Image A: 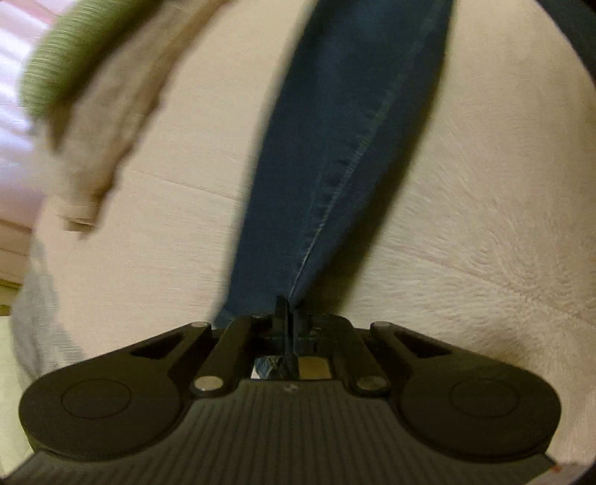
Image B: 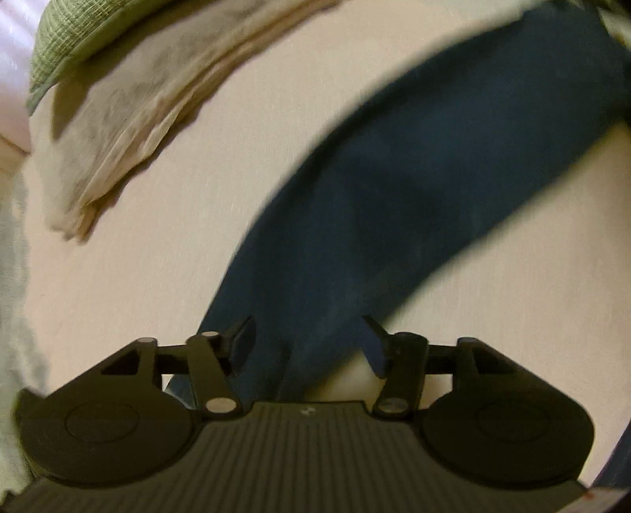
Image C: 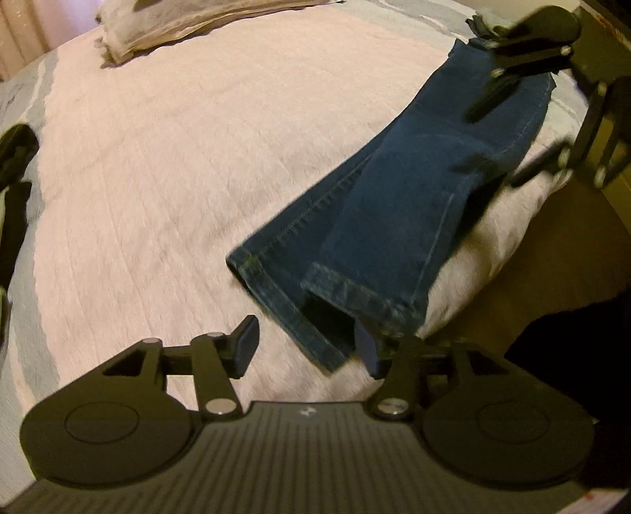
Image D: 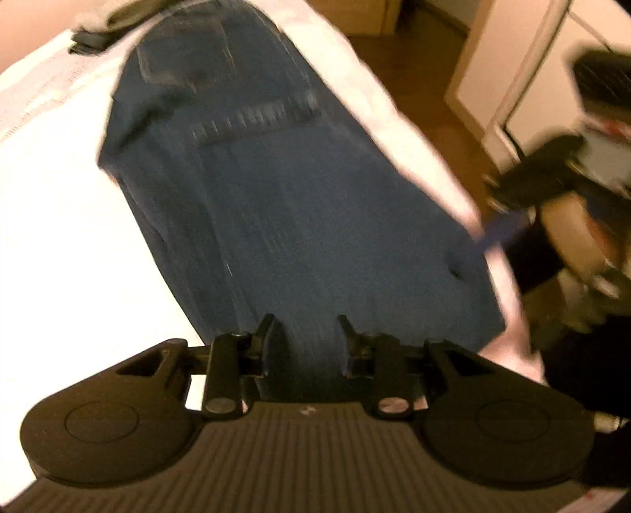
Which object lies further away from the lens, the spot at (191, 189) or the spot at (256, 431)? the spot at (191, 189)
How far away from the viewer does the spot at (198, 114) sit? around 242 millimeters
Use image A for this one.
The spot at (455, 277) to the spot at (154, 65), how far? around 521 millimeters
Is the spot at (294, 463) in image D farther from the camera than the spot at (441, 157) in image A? no
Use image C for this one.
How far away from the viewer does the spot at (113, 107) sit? around 391 millimeters
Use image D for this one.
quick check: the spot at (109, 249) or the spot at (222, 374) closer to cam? the spot at (222, 374)
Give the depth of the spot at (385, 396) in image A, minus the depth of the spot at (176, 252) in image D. -133 millimeters
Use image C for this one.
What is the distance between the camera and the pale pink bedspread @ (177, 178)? around 314 millimeters
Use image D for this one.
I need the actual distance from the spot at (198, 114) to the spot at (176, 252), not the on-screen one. around 145 millimeters
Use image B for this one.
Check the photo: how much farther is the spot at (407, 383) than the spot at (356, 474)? around 30 millimeters
